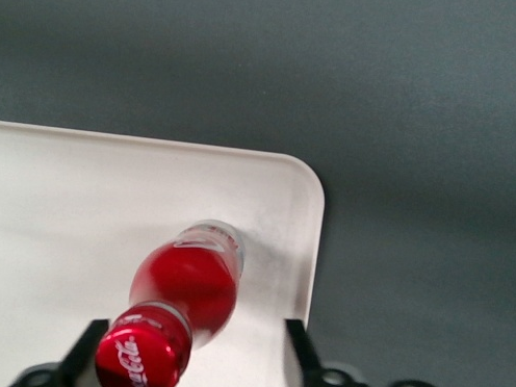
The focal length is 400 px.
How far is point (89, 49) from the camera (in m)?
0.29
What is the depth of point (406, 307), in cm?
28.6
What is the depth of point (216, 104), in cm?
28.8
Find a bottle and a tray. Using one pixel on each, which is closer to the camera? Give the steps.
Bottle: at (183, 293), depth ≈ 16.0 cm
Tray: at (19, 229), depth ≈ 30.2 cm
Depths: 16.0 < 30.2
Answer: bottle
